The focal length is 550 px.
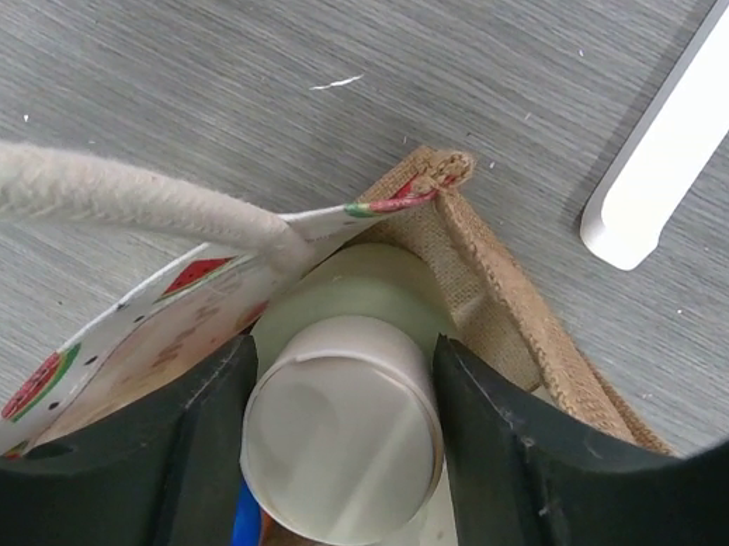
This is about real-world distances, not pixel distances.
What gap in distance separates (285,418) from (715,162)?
0.24m

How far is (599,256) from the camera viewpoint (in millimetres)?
243

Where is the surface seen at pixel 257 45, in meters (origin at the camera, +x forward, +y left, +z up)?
(0.262, 0.051, 0.108)

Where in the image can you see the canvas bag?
(514,320)

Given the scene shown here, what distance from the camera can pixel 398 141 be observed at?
264mm

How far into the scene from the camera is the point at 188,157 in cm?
27.2

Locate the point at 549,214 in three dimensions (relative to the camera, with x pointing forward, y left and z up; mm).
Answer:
(264, -88, 28)

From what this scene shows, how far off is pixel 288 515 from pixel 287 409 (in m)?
0.03

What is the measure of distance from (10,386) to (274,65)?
22.5 cm

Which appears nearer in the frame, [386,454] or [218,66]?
[386,454]

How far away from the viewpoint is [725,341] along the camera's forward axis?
0.27 meters

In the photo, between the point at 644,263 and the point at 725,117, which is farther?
the point at 644,263

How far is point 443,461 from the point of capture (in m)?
0.12

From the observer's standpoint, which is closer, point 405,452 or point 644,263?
point 405,452

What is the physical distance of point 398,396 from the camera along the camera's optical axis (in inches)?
4.70

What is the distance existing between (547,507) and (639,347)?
0.23 metres

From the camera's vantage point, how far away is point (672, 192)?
0.24 m

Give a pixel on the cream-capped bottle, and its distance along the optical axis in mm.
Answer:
(343,461), 122 mm

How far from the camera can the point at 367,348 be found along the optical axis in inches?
4.89
